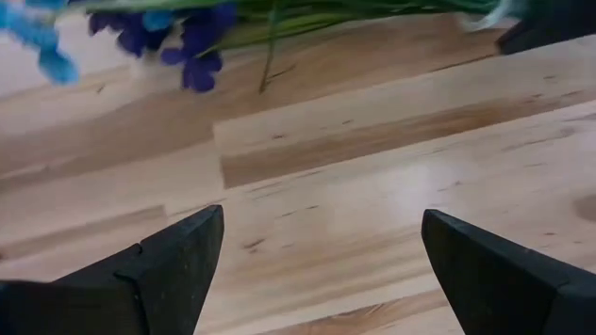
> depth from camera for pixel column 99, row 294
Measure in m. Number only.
0.049
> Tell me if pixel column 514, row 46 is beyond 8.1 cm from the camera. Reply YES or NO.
YES
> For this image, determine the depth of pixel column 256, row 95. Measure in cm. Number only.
20.2
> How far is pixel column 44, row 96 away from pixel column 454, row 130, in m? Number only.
0.273
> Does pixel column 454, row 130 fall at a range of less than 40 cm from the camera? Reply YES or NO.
YES
